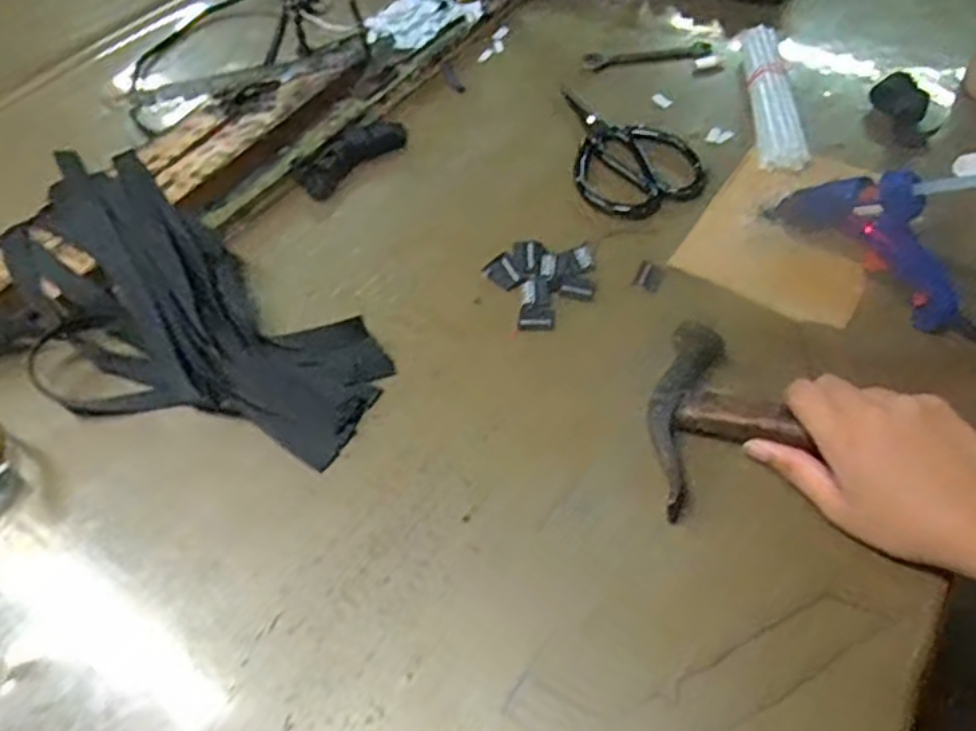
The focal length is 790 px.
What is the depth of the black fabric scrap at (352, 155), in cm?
65.9
